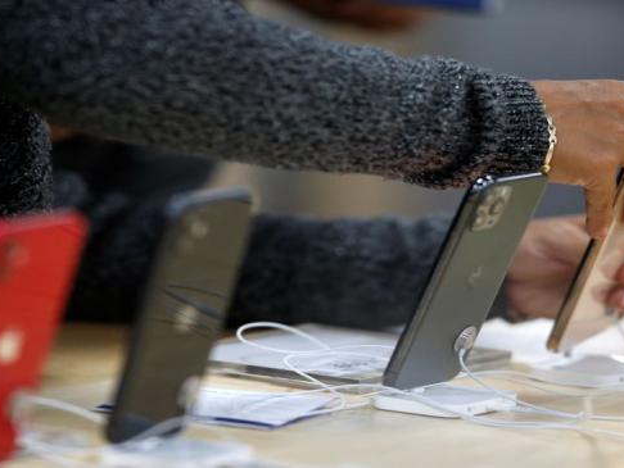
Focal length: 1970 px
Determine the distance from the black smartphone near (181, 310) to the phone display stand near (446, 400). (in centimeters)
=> A straight line from the black smartphone near (181, 310) to the phone display stand near (446, 400) would be 24.1 cm long.
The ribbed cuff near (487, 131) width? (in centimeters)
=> The true width of the ribbed cuff near (487, 131) is 8.8 cm.
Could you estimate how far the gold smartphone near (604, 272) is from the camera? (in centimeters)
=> Measured from the camera, the gold smartphone near (604, 272) is 145.8 cm away.
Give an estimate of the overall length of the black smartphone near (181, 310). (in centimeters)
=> From one end to the other, the black smartphone near (181, 310) is roughly 14.2 cm.
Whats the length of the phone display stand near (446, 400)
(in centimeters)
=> The actual length of the phone display stand near (446, 400) is close to 8.8 cm.
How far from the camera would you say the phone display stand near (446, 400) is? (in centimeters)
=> From where the picture was taken, the phone display stand near (446, 400) is about 122.2 cm away.
